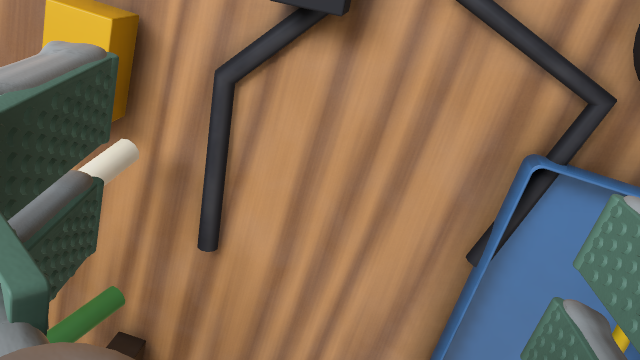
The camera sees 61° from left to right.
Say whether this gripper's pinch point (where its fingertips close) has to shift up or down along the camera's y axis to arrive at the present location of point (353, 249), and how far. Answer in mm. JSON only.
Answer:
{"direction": "down", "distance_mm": 60}

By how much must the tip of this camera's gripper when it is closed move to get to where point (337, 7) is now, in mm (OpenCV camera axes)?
(8, -143, 288)

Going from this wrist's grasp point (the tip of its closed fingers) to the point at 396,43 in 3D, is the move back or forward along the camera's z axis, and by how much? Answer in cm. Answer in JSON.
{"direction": "forward", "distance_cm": 33.9}

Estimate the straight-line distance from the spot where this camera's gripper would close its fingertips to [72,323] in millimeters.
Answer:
366

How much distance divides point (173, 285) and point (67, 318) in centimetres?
17.6

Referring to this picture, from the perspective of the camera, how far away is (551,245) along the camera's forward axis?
51.0cm

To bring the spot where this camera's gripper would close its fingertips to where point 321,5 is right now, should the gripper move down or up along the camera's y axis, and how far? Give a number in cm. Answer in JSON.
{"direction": "up", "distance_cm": 14.5}

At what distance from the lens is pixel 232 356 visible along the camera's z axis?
24.33 inches

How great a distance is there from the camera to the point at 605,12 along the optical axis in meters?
0.435

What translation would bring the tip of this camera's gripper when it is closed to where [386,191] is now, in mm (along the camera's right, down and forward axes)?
(59, 1, 389)

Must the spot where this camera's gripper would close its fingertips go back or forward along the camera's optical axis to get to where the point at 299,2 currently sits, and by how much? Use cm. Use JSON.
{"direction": "forward", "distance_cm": 29.1}

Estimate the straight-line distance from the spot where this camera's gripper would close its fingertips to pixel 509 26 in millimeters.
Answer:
365

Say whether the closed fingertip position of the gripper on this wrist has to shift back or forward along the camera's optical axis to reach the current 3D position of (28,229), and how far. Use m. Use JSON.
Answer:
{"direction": "back", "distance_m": 0.028}

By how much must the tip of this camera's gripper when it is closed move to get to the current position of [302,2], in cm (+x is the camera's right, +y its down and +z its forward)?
(-1.9, -14.8, 29.0)

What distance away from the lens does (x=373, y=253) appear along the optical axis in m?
0.544

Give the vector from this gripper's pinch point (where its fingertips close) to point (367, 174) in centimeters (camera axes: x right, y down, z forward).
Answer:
(4.0, -1.5, 38.6)

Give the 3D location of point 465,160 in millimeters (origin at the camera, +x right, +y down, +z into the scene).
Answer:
(134, -18, 496)

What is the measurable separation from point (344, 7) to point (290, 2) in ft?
0.139

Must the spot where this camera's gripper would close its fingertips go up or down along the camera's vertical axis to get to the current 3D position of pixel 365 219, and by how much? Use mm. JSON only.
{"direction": "down", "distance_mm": 29}
